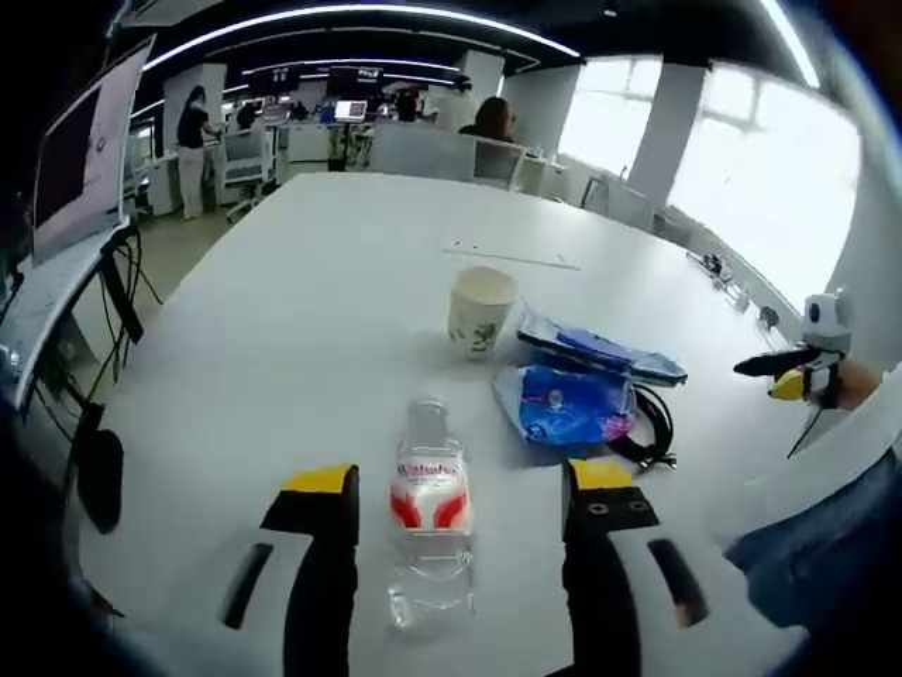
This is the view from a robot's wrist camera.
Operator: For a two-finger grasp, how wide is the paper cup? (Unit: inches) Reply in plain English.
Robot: A grasp on the paper cup requires a jaw opening of about 2.1 inches.
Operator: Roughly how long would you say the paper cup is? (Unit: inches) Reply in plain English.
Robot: At full length, the paper cup measures close to 3.8 inches.
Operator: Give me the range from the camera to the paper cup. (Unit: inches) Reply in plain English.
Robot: The paper cup sits 11.1 inches from the camera.
